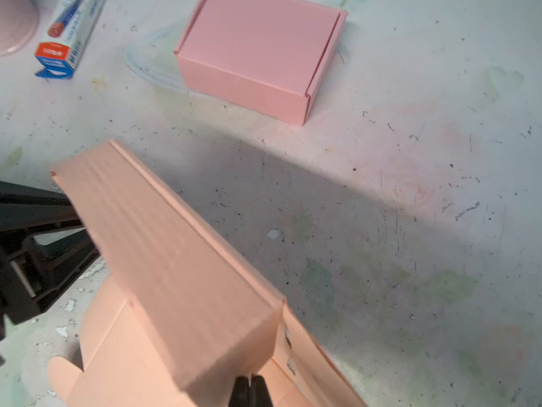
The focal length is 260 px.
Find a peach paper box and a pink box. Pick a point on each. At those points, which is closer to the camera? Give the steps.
Peach paper box: pixel (187, 321), depth ≈ 8.3 cm
Pink box: pixel (257, 46), depth ≈ 27.0 cm
Comparison: 8.3 < 27.0
Answer: peach paper box
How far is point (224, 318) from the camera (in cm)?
8.3
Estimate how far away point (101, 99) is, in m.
0.33
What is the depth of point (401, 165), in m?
0.27
